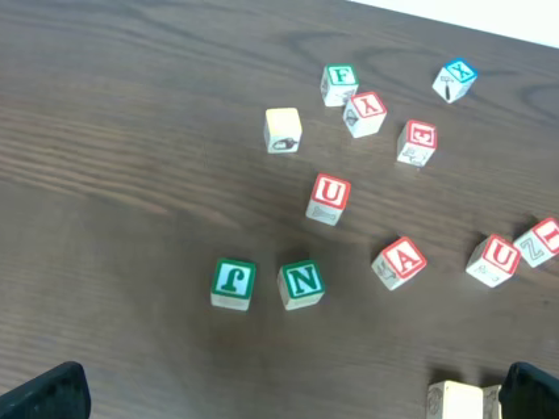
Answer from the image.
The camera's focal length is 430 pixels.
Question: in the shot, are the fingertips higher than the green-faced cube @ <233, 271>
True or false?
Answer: False

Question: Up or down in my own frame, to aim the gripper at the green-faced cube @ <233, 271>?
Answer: Down

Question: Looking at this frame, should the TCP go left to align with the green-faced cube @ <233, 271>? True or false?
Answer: True

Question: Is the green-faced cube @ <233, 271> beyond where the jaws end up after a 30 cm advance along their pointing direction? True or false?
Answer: False

